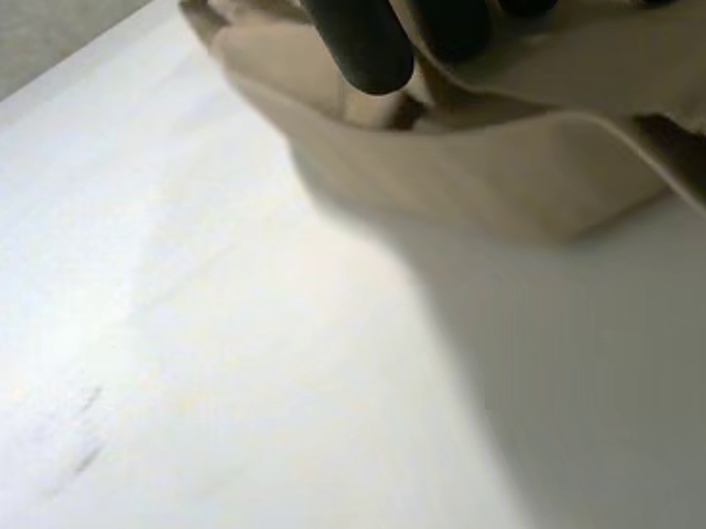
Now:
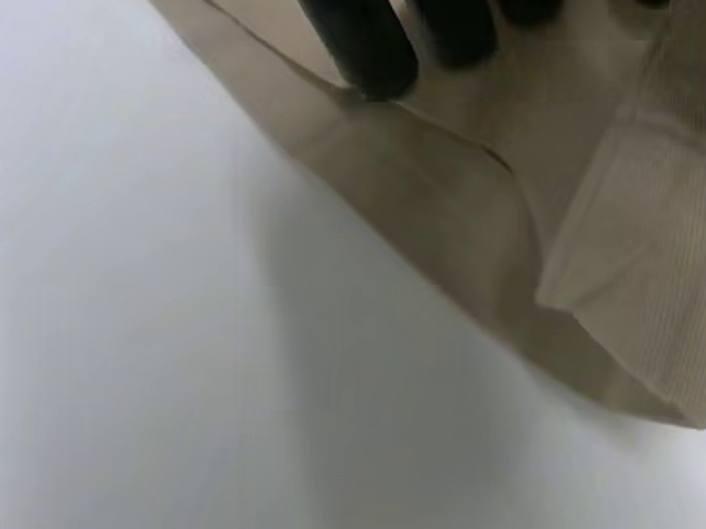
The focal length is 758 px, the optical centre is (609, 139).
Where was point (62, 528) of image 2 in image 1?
out of view
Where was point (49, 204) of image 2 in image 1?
[199, 373]
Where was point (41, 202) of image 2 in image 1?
[191, 372]
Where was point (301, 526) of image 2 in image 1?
out of view
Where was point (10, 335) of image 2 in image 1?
out of view
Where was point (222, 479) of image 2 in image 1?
out of view
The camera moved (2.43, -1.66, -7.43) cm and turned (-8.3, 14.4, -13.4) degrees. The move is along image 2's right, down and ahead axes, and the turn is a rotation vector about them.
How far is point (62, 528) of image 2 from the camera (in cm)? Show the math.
Same point in image 1: out of view, so can't triangulate
Depth by eye ≈ 16.3 cm
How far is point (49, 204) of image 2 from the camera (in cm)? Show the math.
Same point in image 1: (199, 373)
Lens distortion: too large to triangulate
Depth by eye ≈ 22.0 cm
